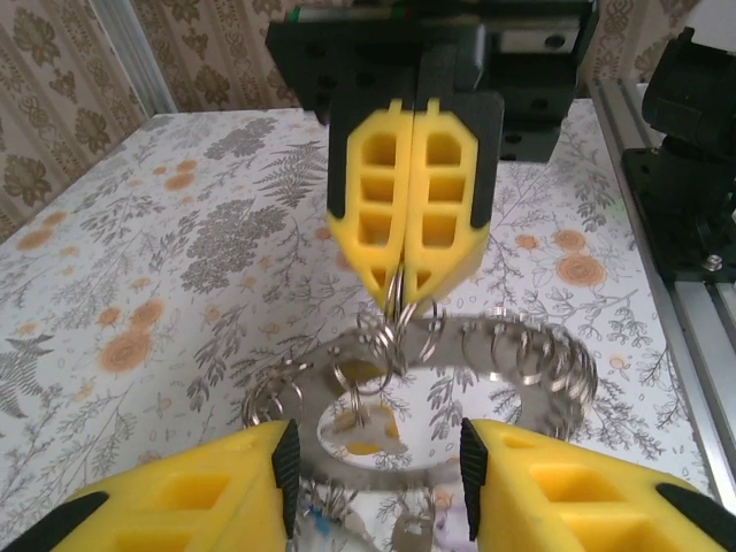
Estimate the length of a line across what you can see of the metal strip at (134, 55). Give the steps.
Physical size ~ 5.4 cm
Opposite edges: (121, 62), (150, 48)
Size in the image = sqrt((150 - 121)**2 + (62 - 48)**2) = 32 px
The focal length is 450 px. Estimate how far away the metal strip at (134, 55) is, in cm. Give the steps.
Distance = focal length * physical size / size in the image = 450 * 5.4 / 32 = 75.9 cm
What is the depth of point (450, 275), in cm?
13.6
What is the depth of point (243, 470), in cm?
7.0
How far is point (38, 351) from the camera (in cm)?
40.0
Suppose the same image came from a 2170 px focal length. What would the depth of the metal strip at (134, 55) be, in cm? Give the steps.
Distance = focal length * physical size / size in the image = 2170 * 5.4 / 32 = 366.2 cm
